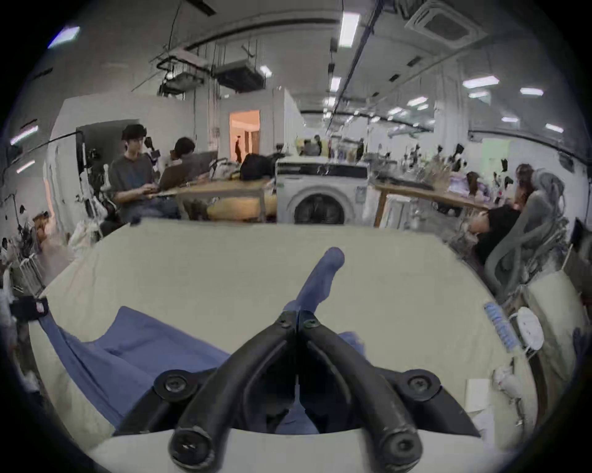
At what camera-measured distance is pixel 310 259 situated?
0.604 metres

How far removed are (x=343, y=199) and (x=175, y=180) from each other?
3.929 feet

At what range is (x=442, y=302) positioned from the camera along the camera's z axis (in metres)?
0.378

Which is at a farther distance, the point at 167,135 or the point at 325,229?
the point at 167,135

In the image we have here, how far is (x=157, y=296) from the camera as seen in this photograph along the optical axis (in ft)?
1.288

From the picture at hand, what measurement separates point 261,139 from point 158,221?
5.360 meters

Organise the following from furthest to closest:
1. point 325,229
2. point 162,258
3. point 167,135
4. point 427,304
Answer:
point 167,135
point 325,229
point 162,258
point 427,304

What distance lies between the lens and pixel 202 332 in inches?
12.71

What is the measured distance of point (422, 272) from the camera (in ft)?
1.695

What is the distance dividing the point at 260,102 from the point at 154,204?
543.0cm

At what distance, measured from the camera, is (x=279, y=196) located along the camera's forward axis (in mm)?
1121

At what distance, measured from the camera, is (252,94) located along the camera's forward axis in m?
4.473

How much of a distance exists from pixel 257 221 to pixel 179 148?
1.149 meters

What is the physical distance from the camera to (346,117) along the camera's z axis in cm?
623.1

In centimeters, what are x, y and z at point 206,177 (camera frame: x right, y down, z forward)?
(-67.2, -44.3, 116.2)

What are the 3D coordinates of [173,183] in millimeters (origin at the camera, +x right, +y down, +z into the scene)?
(-897, -391, 1045)

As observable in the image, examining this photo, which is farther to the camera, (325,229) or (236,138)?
(236,138)

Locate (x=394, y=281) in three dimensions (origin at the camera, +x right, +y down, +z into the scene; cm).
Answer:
(31.0, 14.0, 48.5)

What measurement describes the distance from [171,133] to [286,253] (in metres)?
5.770

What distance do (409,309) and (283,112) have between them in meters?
6.244

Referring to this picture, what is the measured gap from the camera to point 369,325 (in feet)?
1.157

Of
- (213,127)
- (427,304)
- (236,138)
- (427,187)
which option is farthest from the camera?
(236,138)

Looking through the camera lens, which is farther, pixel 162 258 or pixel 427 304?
pixel 162 258
